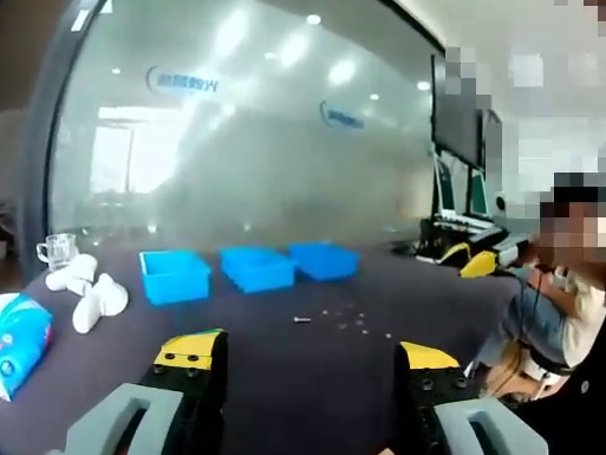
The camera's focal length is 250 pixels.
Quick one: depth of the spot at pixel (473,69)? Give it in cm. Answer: 163.1 centimeters.
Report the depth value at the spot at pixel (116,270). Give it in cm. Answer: 45.5 centimeters.
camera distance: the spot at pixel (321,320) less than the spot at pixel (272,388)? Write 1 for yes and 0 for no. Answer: 0
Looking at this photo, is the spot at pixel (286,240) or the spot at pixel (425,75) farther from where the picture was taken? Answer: The spot at pixel (425,75).
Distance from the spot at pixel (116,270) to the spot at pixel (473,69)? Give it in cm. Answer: 288.9 centimeters.
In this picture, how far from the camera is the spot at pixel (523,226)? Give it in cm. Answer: 26.7 centimeters.
